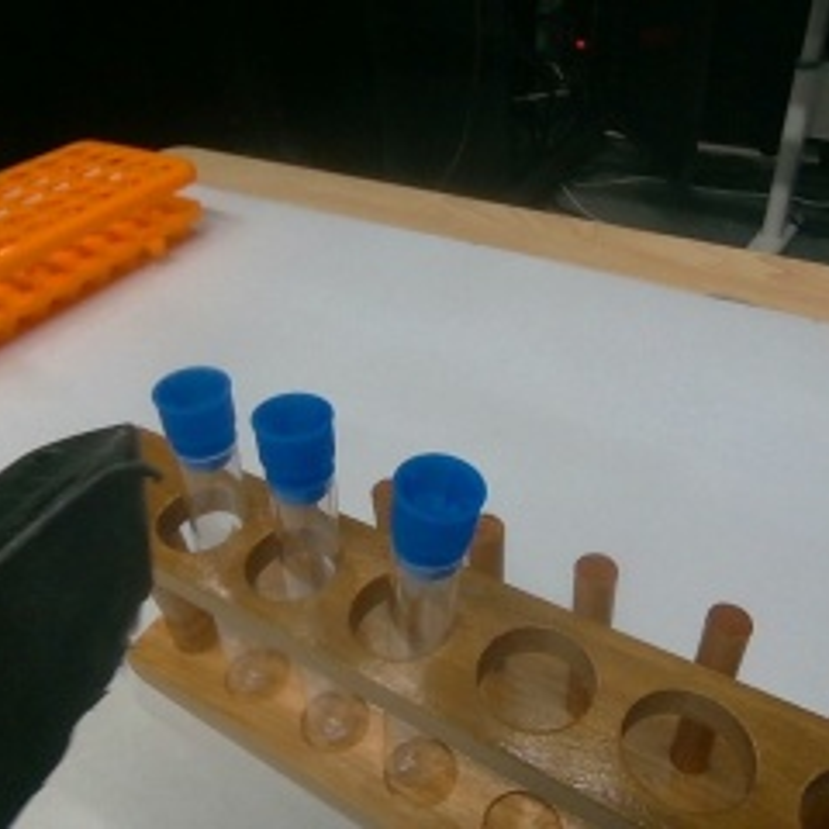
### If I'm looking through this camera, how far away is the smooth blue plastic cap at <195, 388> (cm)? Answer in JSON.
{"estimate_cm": 16}

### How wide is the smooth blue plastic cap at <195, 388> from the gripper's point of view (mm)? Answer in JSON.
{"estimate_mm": 15}

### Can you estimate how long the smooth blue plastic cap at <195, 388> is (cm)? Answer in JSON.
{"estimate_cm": 2}

